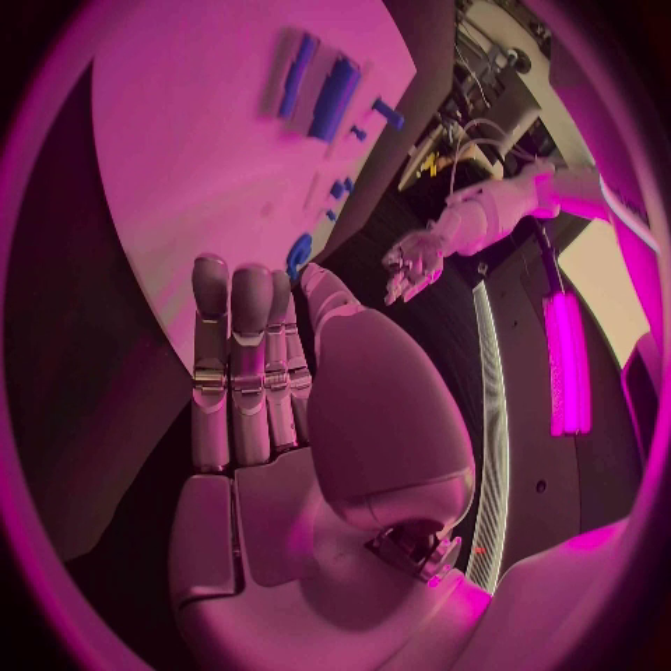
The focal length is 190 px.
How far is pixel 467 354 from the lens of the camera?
1.759 metres

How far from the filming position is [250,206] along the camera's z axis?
15.4cm

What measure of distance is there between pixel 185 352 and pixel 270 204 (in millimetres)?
174

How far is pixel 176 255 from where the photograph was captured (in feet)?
0.362

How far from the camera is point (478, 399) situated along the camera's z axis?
161.1 centimetres

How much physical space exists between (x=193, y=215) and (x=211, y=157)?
0.037 m

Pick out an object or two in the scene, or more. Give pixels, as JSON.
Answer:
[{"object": "blue block", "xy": [336, 98]}, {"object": "board", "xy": [182, 155]}]

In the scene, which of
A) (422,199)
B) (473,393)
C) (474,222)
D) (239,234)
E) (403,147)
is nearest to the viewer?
(239,234)

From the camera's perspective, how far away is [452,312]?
1.862 m

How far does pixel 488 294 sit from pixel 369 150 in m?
3.079

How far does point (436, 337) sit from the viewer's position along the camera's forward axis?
1506 mm

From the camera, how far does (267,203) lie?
173mm

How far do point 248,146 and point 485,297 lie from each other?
3314mm

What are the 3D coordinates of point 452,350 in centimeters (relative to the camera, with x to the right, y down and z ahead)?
(117.5, 12.3, 158.8)

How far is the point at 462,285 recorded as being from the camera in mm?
2371

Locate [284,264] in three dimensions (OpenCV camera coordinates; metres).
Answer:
(-0.082, -0.099, 0.321)

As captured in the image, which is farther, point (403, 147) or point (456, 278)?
point (456, 278)

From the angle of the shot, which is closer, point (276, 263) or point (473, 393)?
point (276, 263)
